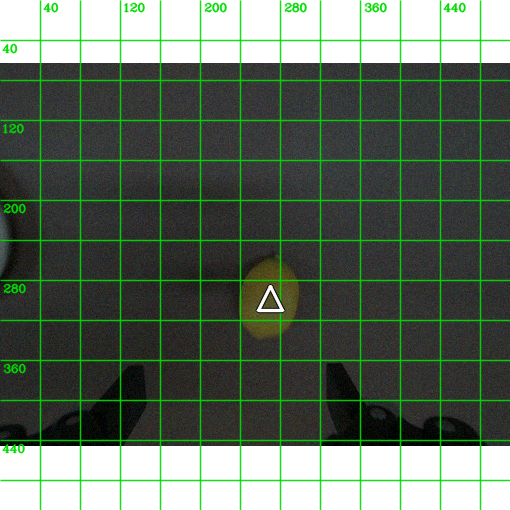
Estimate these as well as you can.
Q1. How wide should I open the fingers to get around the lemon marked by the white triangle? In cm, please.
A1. 5.6 cm.

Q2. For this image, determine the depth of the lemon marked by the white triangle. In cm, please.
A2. 27.8 cm.

